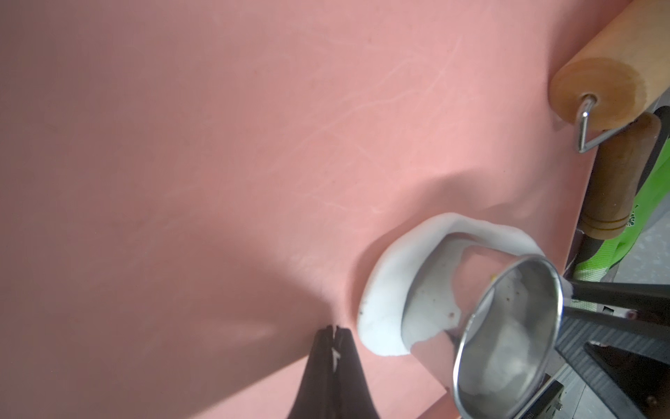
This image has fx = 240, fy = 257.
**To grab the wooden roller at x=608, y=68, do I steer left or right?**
right

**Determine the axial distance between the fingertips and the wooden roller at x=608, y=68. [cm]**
6.1

